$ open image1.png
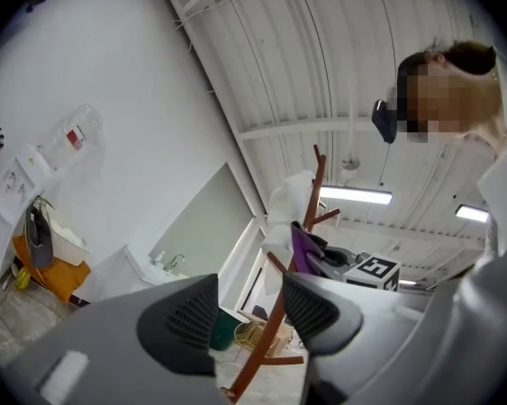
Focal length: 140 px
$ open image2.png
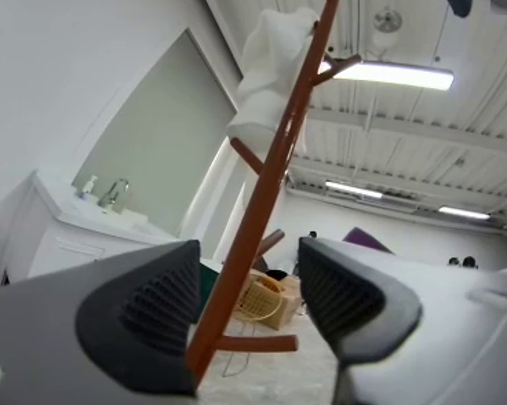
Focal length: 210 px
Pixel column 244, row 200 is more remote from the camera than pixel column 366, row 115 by 1.25 meters.
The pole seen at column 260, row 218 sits 0.25 meters from the camera.
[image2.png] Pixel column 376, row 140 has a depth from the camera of 2.68 meters.
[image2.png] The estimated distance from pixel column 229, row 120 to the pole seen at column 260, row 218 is 2.62 meters.
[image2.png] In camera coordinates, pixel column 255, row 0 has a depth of 1.26 meters.
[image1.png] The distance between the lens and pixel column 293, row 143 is 1.77 meters.
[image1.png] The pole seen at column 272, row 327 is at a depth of 0.22 meters.
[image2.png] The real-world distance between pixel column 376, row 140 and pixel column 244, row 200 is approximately 2.27 meters.
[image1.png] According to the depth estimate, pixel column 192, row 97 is 1.31 meters from the camera.
